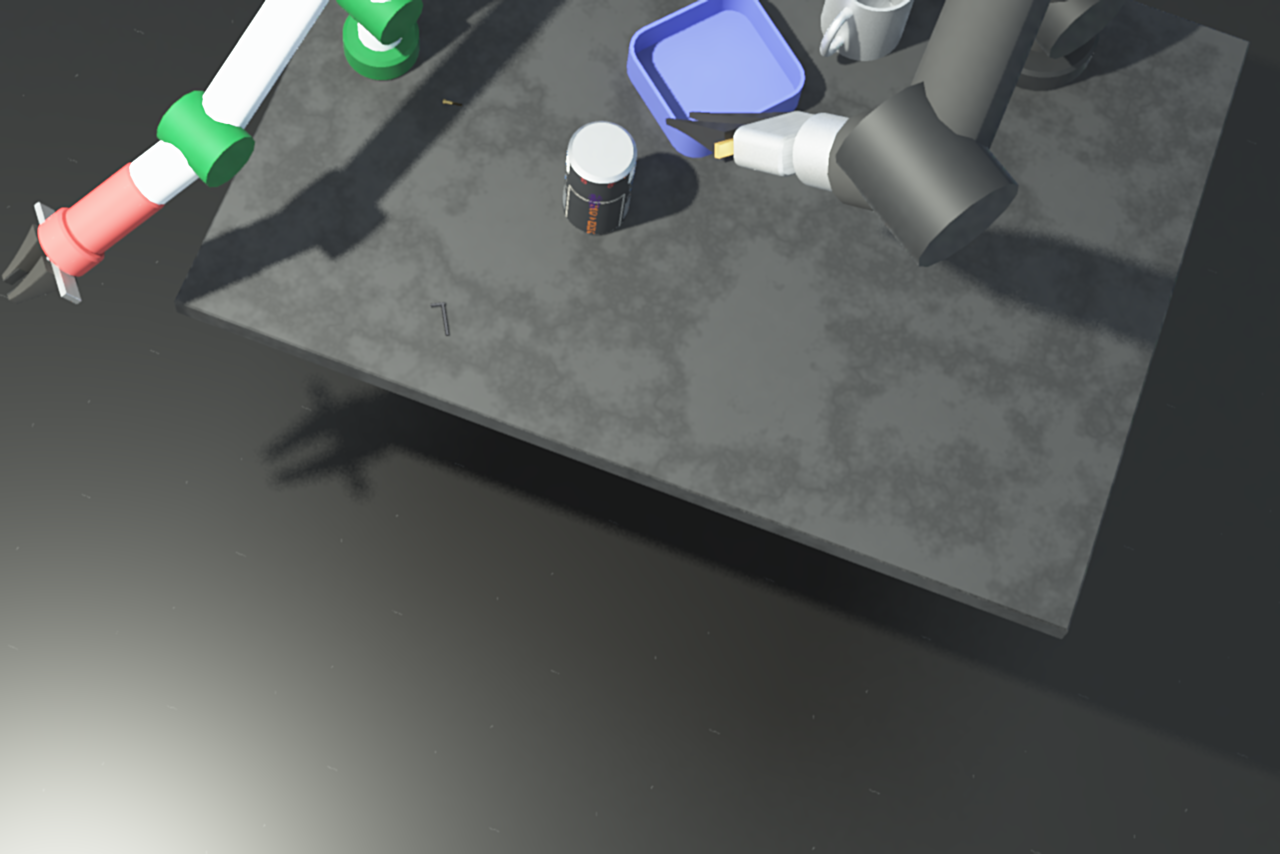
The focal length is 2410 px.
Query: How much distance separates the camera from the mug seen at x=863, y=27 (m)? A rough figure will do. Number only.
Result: 2.4
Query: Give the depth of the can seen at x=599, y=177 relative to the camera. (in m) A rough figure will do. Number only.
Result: 2.3
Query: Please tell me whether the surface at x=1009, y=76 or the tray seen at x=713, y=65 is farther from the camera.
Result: tray seen at x=713, y=65
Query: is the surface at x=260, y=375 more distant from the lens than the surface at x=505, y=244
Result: yes
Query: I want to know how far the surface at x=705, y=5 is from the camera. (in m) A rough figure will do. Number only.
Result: 2.5
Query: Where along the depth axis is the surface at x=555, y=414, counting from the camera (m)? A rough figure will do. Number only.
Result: 2.3
